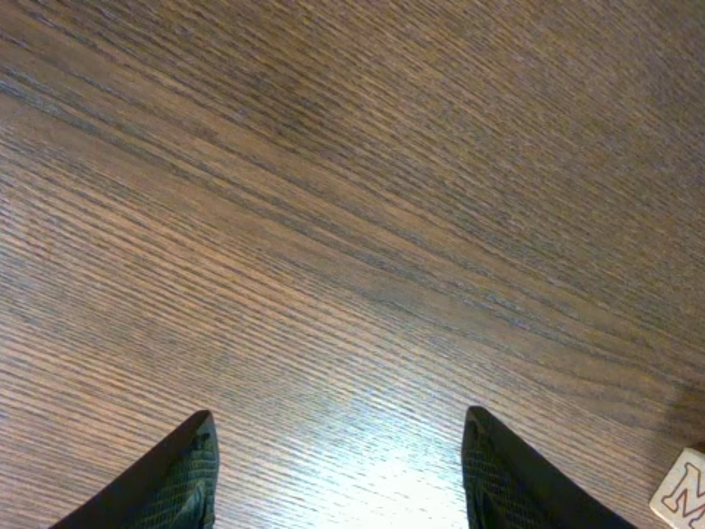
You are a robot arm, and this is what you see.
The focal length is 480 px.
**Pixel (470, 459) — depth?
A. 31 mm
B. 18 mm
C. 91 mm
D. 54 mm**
C.

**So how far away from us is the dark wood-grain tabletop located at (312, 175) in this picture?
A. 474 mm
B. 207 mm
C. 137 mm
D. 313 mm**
C.

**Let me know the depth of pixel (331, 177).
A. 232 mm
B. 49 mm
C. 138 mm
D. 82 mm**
C.

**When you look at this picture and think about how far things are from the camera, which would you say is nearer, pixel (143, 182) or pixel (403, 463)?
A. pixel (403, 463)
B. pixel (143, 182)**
B.

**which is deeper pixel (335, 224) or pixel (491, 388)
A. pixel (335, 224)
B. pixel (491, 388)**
B.

